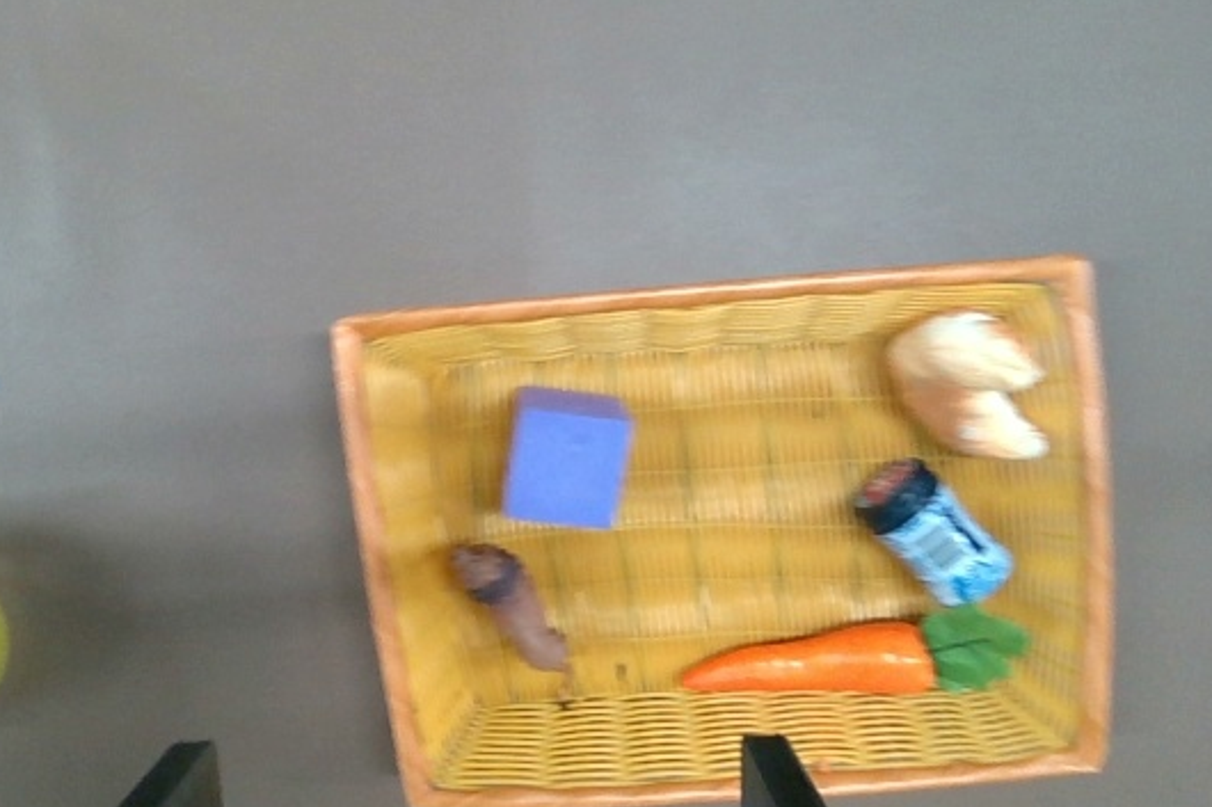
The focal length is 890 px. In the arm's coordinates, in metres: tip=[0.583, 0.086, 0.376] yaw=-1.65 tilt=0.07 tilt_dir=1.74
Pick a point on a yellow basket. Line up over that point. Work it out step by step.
Yellow basket: at (753, 385)
Going straight down, the gripper lands at: (556, 464)
Gap right in the picture: about 0.114 m
Gap up in the picture: about 0.036 m
Picture right, in the arm's axes = (cos(yaw), sin(yaw)) = (cos(-1.65), sin(-1.65)) = (-0.079, -0.997)
Picture up, in the arm's axes = (-sin(yaw), cos(yaw)) = (0.997, -0.079)
Move = gap right * picture right + gap up * picture up = 0.114 * (-0.079, -0.997) + 0.036 * (0.997, -0.079) = (0.027, -0.117) m
Goal = tip + move = (0.583, 0.086) + (0.027, -0.117) = (0.610, -0.031) m
Length of the move = sqrt(0.027^2 + (-0.117)^2) = 0.120 m
Lined up before moving (within 0.02 m)? 0.120 >= 0.02, so no
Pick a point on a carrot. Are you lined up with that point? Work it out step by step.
Carrot: at (886, 659)
Going straight down, the gripper lands at: (556, 464)
Gap right in the picture: about 0.188 m
Gap up in the picture: about -0.119 m
Picture right, in the arm's axes = (cos(yaw), sin(yaw)) = (cos(-1.65), sin(-1.65)) = (-0.079, -0.997)
Picture up, in the arm's axes = (-sin(yaw), cos(yaw)) = (0.997, -0.079)
Move = gap right * picture right + gap up * picture up = 0.188 * (-0.079, -0.997) + (-0.119) * (0.997, -0.079) = (-0.133, -0.178) m
Goal = tip + move = (0.583, 0.086) + (-0.133, -0.178) = (0.450, -0.092) m
Length of the move = sqrt((-0.133)^2 + (-0.178)^2) = 0.222 m
Lined up (within 0.02 m)? 0.222 >= 0.02, so no
